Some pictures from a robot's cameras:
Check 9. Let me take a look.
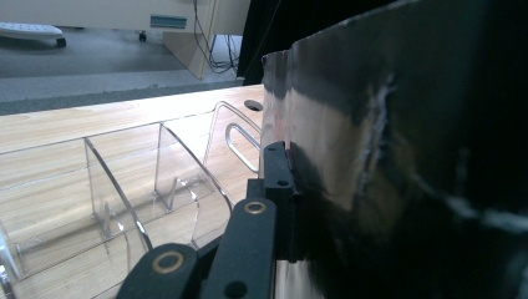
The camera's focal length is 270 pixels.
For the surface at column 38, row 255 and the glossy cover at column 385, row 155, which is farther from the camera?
surface at column 38, row 255

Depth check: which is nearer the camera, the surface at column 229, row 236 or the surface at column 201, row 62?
surface at column 229, row 236

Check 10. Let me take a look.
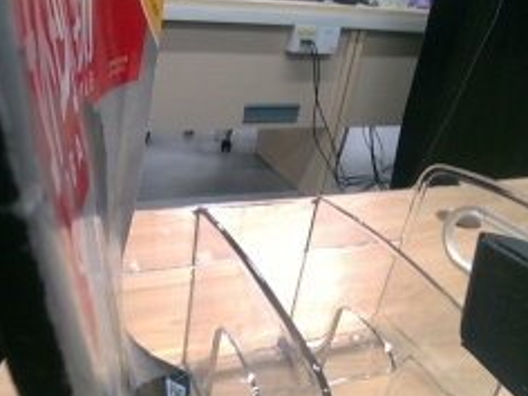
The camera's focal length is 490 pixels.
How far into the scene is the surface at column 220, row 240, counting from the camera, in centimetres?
24.3

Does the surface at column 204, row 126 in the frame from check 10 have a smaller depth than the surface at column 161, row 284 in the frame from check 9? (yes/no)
No

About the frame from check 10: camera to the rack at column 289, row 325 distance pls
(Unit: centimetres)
19.3

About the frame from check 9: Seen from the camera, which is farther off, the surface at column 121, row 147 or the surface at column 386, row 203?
surface at column 121, row 147

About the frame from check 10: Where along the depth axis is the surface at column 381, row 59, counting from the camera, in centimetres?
182.3

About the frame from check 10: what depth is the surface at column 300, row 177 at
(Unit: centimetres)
207.1

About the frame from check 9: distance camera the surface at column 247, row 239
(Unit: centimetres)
6.3

